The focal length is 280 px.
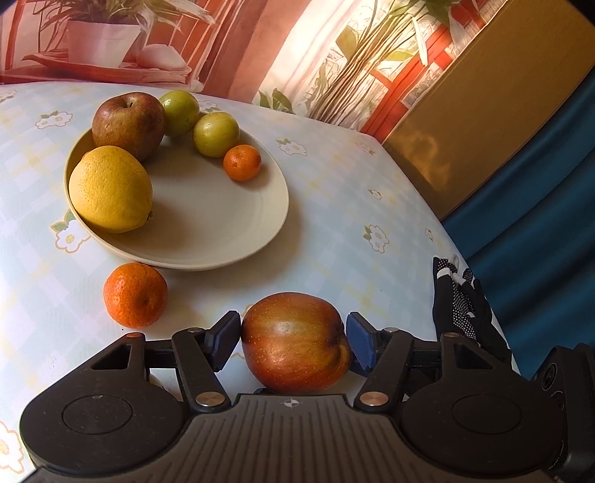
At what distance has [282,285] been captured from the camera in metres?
0.221

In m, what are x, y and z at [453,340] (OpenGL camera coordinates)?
(0.059, -0.033, -0.085)

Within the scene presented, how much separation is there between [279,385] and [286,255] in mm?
126

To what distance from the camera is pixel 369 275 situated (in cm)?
27.9

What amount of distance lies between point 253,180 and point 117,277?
6.60 inches

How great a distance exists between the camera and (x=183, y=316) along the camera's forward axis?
0.552 feet

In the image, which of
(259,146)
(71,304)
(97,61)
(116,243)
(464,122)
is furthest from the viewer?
(464,122)

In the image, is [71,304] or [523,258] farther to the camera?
[523,258]

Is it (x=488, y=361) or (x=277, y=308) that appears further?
(x=277, y=308)

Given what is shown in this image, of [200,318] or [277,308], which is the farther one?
[200,318]

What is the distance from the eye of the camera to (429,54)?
1.532 feet

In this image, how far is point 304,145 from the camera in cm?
37.5

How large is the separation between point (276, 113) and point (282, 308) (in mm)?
371

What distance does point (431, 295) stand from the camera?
12.38 inches

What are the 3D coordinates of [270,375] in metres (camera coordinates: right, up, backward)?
(-0.011, -0.064, -0.132)

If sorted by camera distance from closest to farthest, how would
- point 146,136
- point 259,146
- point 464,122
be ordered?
point 146,136 → point 259,146 → point 464,122

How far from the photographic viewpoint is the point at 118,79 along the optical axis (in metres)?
0.340

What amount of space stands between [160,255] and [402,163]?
0.725 meters

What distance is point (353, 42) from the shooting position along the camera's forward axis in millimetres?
430

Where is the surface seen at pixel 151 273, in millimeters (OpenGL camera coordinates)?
(-78, -12, -141)

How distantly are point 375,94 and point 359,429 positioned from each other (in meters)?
0.665

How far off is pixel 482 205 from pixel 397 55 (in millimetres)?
478

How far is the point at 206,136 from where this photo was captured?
233 millimetres
